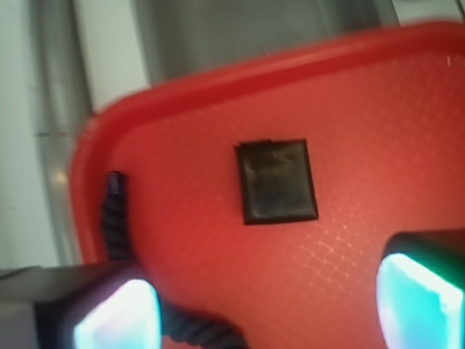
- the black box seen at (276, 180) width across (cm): 4.2
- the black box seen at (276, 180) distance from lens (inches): 6.9
